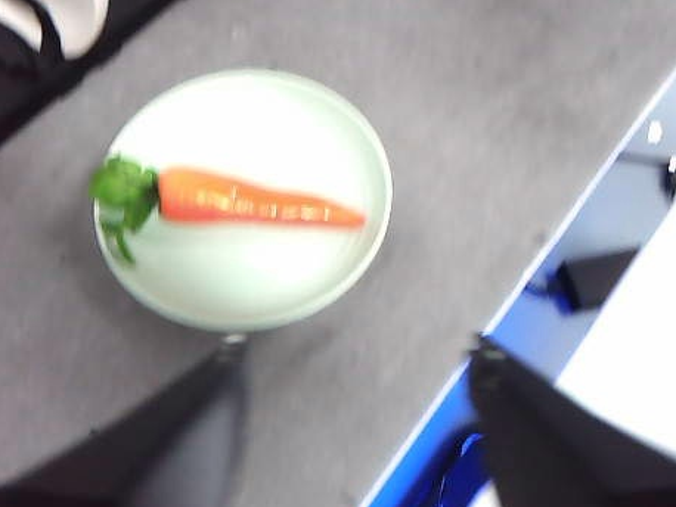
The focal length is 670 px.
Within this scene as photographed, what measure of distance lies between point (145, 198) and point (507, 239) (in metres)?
0.254

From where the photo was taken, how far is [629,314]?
447 mm

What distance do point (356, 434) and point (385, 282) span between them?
103mm

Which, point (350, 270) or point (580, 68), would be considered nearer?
point (350, 270)

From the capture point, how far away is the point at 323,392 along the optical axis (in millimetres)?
432

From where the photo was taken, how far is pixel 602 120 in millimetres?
514

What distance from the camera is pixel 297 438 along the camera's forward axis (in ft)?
1.380

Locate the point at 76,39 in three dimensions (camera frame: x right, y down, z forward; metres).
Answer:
(-0.190, -0.156, 0.487)

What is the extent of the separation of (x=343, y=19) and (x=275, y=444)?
34.4 cm

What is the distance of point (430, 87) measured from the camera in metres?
0.527

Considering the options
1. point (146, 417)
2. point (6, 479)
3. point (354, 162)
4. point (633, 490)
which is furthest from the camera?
point (354, 162)

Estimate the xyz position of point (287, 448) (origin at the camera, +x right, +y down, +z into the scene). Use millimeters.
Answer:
(-31, 119, 418)

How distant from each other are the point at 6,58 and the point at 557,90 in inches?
16.85

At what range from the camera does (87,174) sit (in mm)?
496

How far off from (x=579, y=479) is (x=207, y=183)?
0.409 metres

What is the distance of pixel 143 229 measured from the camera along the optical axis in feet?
1.553

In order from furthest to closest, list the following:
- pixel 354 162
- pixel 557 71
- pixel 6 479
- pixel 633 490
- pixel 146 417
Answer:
pixel 557 71
pixel 354 162
pixel 6 479
pixel 146 417
pixel 633 490

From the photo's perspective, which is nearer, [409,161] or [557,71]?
[409,161]

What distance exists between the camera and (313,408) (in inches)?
16.83

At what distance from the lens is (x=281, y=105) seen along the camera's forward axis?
1.641 feet

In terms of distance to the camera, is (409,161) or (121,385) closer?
(121,385)

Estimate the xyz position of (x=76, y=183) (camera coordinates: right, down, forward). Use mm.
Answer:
(-190, -51, 493)

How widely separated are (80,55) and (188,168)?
0.430ft
